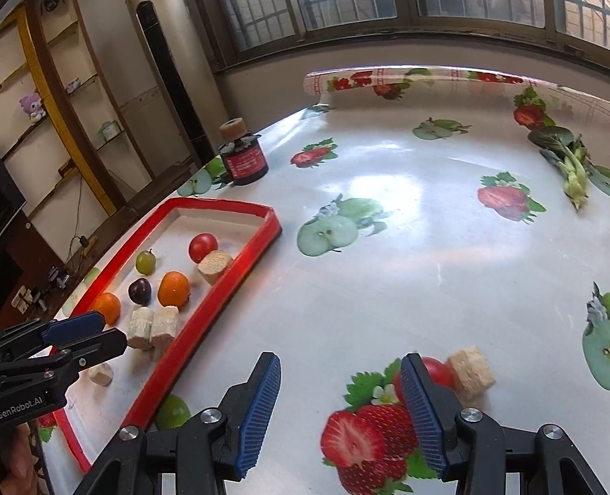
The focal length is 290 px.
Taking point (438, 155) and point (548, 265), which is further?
point (438, 155)

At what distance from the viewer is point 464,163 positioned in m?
0.306

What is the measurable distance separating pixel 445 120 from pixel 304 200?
28.5 cm

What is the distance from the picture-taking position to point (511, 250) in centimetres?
19.9

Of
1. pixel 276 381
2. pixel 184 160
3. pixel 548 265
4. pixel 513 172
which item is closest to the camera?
pixel 276 381

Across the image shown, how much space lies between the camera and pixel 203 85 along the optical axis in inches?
64.59

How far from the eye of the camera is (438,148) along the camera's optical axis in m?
0.344

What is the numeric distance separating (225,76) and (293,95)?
0.626 m

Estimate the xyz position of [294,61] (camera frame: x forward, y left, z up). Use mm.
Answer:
(1408, 88, 1053)

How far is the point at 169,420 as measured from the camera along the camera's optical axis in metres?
0.179

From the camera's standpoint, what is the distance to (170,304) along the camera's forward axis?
9.59 inches

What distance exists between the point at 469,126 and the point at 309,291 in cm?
36.7

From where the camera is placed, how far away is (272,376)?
100 mm

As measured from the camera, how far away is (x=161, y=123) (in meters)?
1.852

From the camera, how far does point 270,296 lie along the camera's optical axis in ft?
0.789

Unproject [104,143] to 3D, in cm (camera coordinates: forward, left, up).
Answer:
(155.1, 136.4, 74.3)

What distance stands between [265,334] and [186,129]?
192.9 cm

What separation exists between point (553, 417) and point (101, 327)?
1.075ft

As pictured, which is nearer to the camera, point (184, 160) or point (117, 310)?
point (117, 310)

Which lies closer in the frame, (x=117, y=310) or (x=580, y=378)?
(x=580, y=378)

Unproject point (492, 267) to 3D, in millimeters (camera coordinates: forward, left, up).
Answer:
(193, -145, -12)

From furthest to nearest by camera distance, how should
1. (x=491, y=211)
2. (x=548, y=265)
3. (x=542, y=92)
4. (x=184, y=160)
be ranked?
(x=184, y=160) > (x=542, y=92) > (x=491, y=211) > (x=548, y=265)

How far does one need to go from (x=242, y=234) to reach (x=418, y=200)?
0.185 metres
